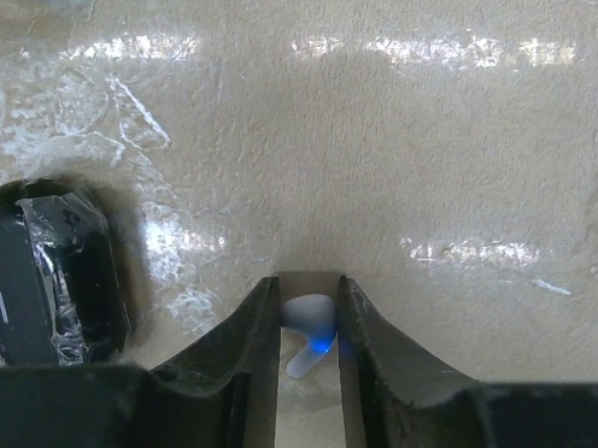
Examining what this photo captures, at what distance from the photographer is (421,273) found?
14.8 cm

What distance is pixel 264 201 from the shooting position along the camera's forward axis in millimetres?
146

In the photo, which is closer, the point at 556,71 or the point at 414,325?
the point at 556,71

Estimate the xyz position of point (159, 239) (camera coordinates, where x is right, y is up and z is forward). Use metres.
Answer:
(-0.044, -0.005, 0.152)

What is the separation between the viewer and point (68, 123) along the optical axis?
14.5cm

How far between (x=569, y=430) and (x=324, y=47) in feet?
0.40

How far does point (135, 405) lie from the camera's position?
1.32 inches

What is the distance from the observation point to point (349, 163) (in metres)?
0.14

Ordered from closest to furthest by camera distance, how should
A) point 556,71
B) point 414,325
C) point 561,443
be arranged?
point 561,443
point 556,71
point 414,325

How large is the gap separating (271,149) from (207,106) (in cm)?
2.2

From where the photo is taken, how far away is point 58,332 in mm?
135

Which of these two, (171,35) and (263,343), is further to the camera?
(171,35)

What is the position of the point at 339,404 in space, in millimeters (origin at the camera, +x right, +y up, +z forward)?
(14, -63, 163)

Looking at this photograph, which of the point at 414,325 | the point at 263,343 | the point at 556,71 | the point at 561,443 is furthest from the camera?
the point at 414,325

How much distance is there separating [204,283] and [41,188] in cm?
5.5

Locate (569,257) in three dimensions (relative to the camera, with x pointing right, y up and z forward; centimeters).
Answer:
(8.4, -1.0, 14.3)

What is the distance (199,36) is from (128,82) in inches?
0.99

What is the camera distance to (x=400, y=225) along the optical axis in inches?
5.69

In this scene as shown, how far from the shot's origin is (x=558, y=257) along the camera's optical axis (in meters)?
0.14

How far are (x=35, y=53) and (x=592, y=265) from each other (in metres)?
0.18

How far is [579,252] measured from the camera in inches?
5.59

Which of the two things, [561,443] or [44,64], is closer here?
[561,443]

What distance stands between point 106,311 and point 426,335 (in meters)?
0.10
